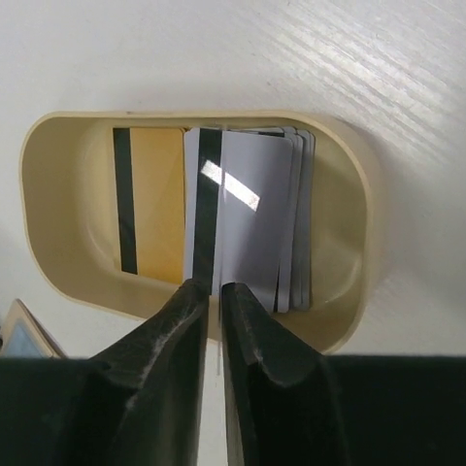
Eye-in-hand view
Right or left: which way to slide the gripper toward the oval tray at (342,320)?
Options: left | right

right

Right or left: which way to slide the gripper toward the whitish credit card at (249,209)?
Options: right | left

right

